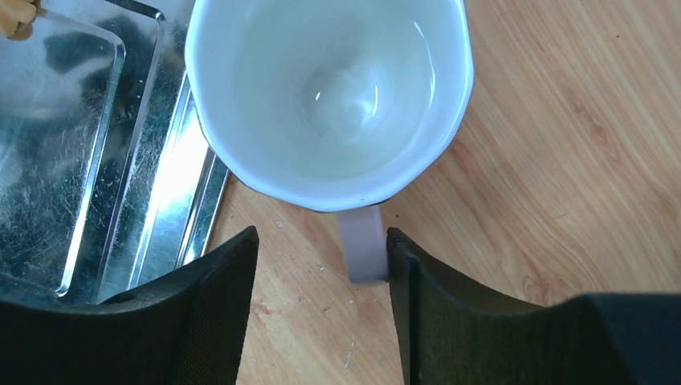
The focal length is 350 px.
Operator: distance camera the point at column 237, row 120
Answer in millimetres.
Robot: Approximately 108 millimetres
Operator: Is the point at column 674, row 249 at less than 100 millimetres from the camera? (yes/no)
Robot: No
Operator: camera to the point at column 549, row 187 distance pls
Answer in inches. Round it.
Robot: Approximately 8 inches
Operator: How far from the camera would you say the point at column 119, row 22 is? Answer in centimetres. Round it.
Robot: Approximately 20 centimetres
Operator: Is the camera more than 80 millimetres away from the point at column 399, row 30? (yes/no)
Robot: Yes
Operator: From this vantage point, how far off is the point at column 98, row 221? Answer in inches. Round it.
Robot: Approximately 9 inches
